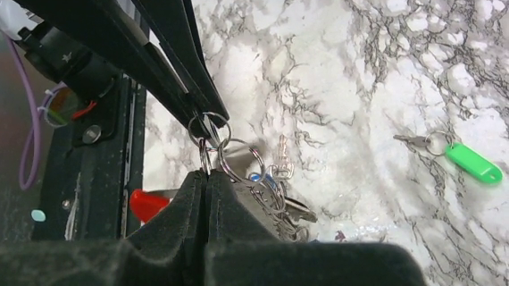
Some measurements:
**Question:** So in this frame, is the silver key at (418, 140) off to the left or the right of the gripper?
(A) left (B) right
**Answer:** (B) right

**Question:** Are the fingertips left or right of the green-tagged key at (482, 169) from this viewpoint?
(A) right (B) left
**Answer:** (B) left

